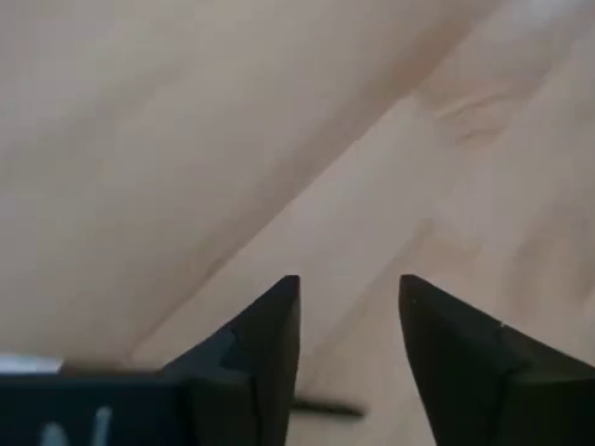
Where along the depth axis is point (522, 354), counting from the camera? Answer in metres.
Maybe 0.062 metres.
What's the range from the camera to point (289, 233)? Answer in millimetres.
163 millimetres from the camera.
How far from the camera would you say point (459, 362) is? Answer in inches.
Its depth is about 2.8 inches.
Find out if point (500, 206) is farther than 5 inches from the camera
yes
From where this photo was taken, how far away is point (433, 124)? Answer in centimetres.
Roughly 19.6 centimetres from the viewpoint.
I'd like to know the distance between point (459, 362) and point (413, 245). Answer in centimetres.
My estimate is 11.4 centimetres.
